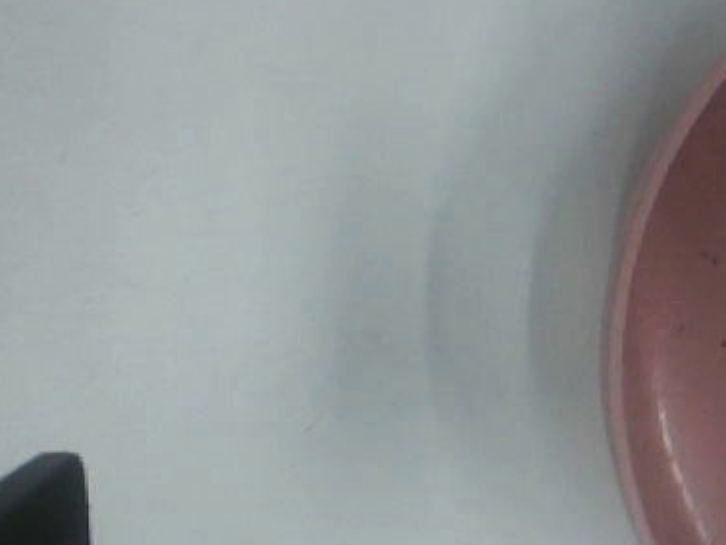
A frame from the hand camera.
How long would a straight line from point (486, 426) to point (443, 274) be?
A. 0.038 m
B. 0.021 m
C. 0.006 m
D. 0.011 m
A. 0.038 m
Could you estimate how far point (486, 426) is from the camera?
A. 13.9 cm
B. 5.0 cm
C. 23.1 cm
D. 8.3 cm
C. 23.1 cm
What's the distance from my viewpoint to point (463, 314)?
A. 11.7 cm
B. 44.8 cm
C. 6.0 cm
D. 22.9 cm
D. 22.9 cm
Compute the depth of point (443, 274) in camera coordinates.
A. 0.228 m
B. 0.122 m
A. 0.228 m
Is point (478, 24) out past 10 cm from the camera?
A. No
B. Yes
B. Yes
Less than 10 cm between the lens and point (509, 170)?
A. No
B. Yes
A. No
